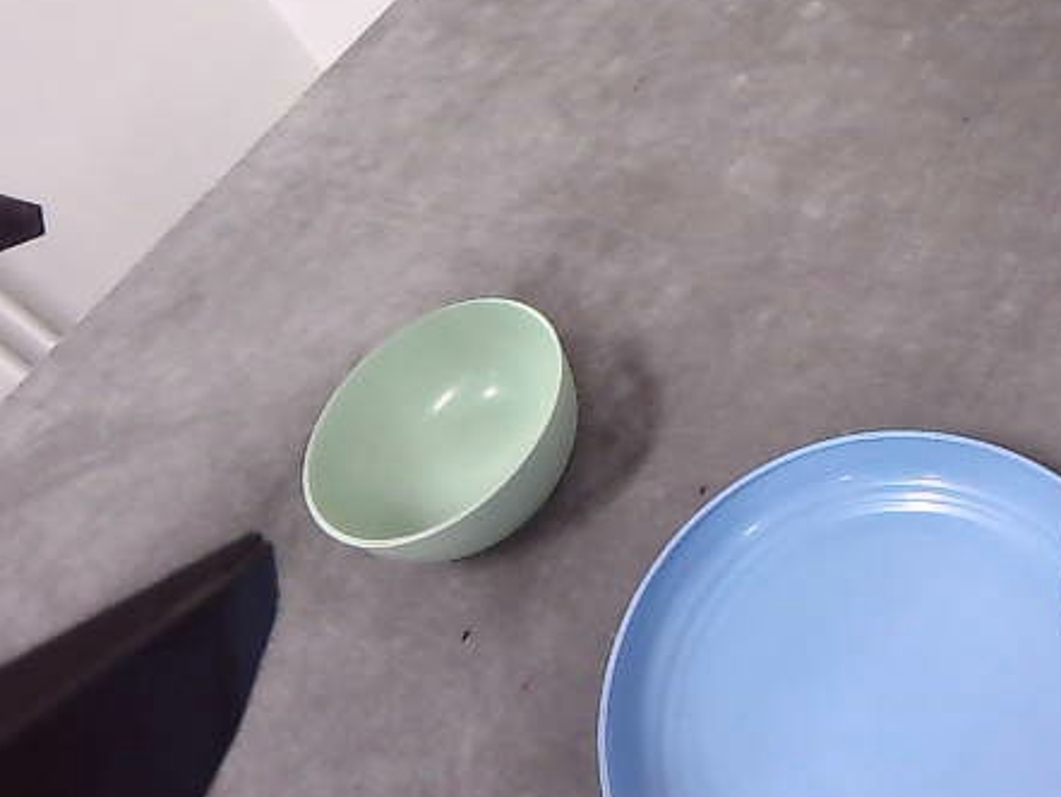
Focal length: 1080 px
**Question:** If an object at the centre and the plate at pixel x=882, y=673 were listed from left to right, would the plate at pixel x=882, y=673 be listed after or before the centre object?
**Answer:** after

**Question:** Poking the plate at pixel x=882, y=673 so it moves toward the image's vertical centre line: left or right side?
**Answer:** right

